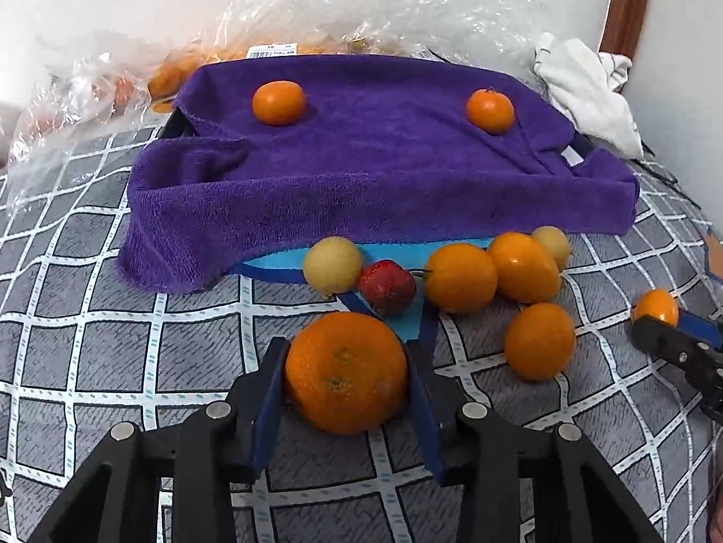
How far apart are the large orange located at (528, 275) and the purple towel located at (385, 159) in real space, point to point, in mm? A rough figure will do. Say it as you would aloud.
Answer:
one hundred nineteen millimetres
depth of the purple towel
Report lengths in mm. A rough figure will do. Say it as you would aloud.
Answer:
two hundred seven millimetres
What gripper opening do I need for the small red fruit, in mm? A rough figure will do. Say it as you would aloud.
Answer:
twenty millimetres
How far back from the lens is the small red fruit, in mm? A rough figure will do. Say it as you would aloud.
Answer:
one hundred twenty-eight millimetres
